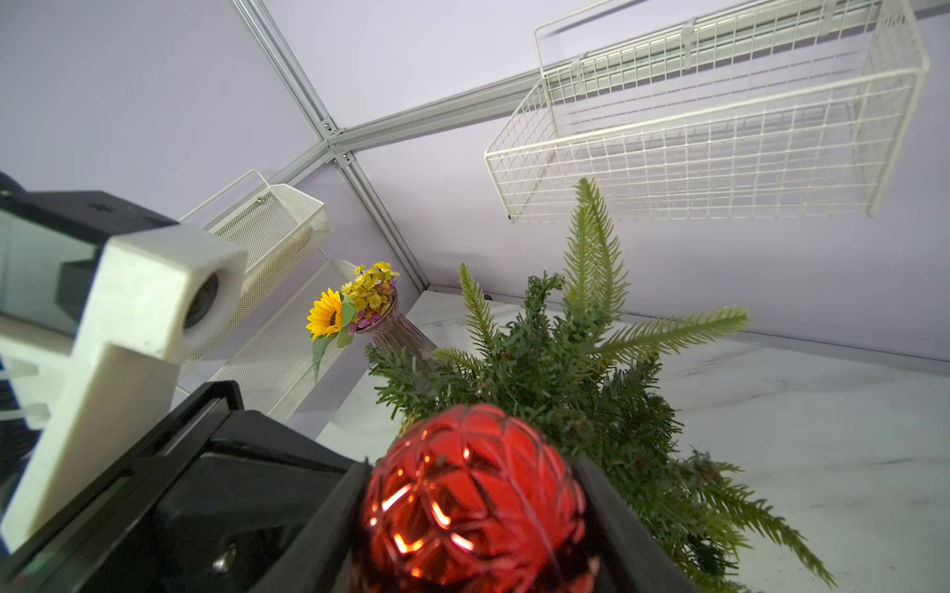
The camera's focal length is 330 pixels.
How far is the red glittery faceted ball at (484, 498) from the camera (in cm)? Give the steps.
Physical span ≈ 4.7 cm
Opposite edges: (365, 498), (584, 498)
Span in pixels = 584 - 365 = 219 px
Depth = focal length · physical span / span in pixels = 330 · 4.7 / 219 = 7.1 cm
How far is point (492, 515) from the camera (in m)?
0.07
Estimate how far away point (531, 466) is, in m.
0.07
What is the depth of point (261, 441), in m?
0.12
